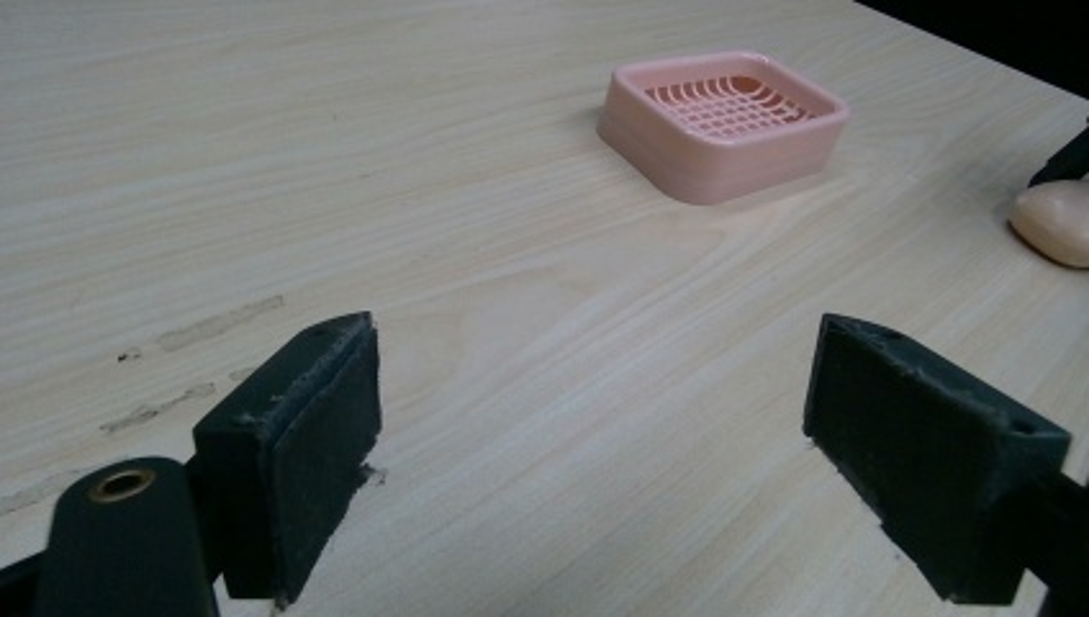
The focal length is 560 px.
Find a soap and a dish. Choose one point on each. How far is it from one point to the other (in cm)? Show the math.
Soap: pixel (1056, 222), depth ≈ 28.7 cm
Dish: pixel (723, 122), depth ≈ 30.3 cm
Offset across the image ≈ 17.8 cm
Depth offset = 30.3 − 28.7 = 1.6 cm
Distance = √(offset across the image² + depth offset²) = √(17.8² + 1.6²) = 17.9 cm
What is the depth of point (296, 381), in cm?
7.0
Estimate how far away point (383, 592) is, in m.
0.14
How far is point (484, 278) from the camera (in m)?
0.22
